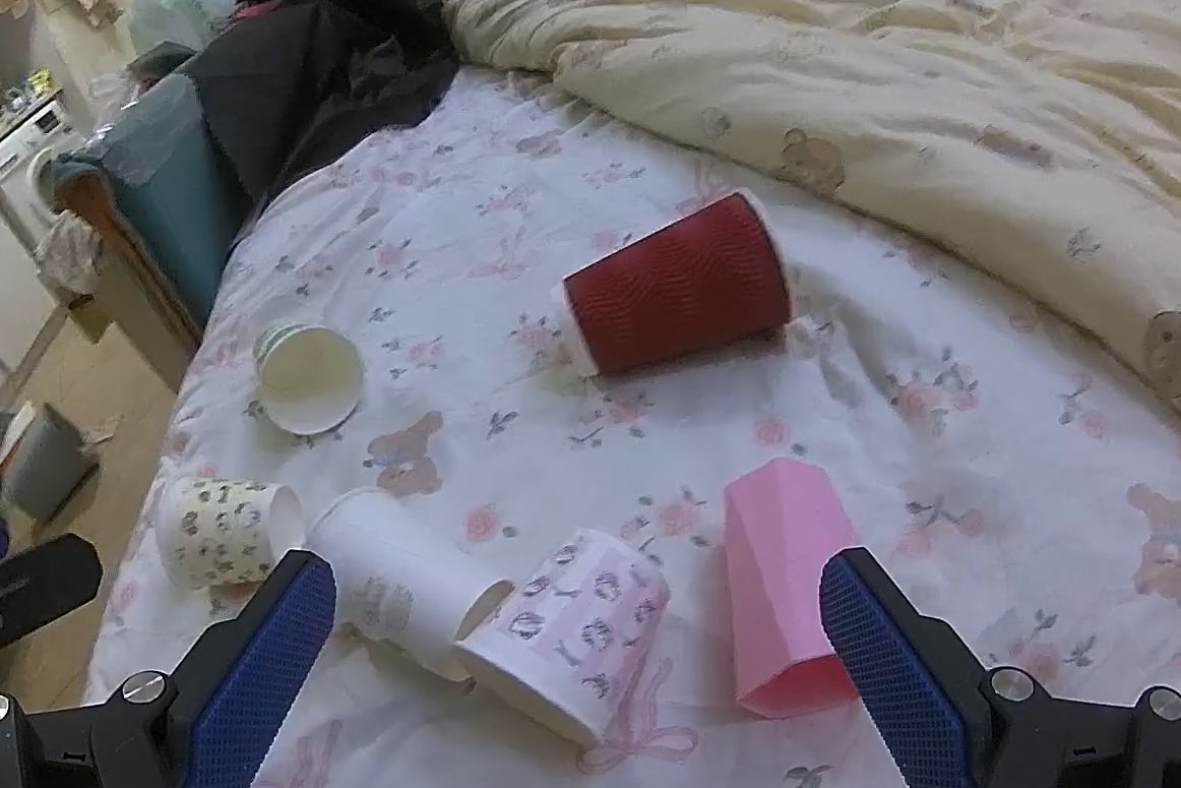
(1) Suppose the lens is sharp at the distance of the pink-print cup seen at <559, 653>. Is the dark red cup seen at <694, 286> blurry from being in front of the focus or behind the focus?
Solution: Behind the focus
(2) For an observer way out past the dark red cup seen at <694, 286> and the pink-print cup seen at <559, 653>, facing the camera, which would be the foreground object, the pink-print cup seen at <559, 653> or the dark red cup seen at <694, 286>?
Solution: The dark red cup
